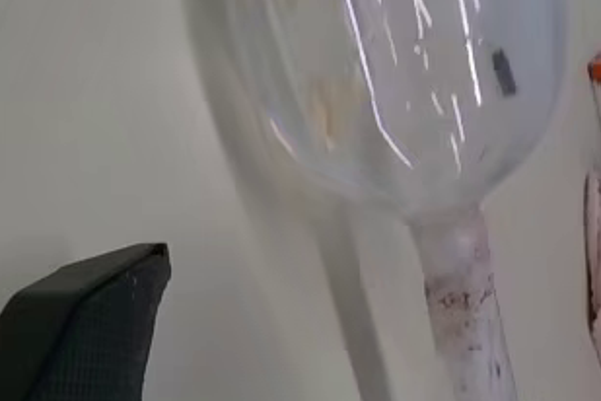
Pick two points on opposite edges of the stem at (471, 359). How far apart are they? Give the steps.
True size ~ 1.3 cm
Endpoints: (447, 364), (506, 353)
Apparent size = sqrt((506 - 447)**2 + (364 - 353)**2) = 60 px
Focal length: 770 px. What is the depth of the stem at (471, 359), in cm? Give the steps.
Depth = focal length * true size / apparent size = 770 * 1.3 / 60 = 16.7 cm
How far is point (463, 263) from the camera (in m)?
0.164
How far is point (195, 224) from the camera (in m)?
0.144
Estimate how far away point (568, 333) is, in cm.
38.4
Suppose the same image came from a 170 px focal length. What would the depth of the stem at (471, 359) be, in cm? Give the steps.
Depth = focal length * true size / apparent size = 170 * 1.3 / 60 = 3.7 cm
